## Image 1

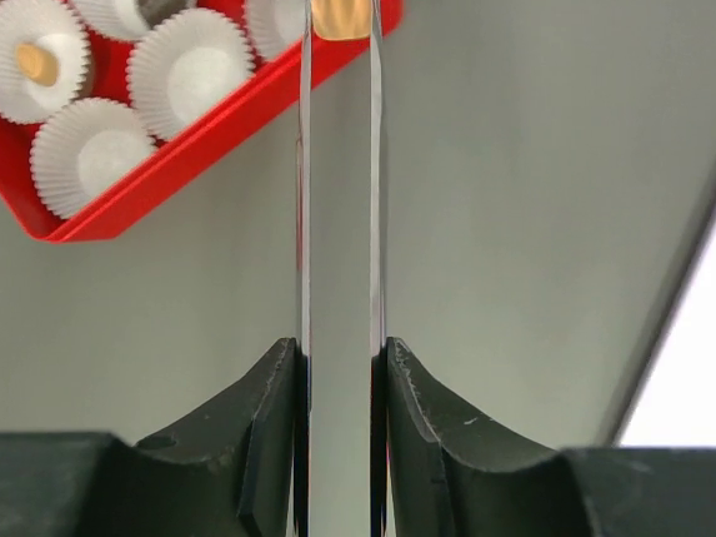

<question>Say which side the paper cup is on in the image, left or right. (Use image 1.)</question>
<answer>Left.</answer>
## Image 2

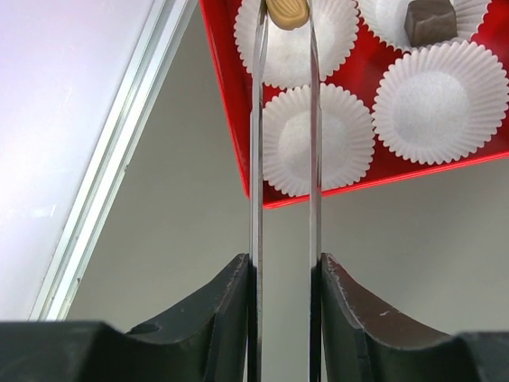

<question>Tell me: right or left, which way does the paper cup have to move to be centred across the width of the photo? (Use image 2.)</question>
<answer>Left.</answer>
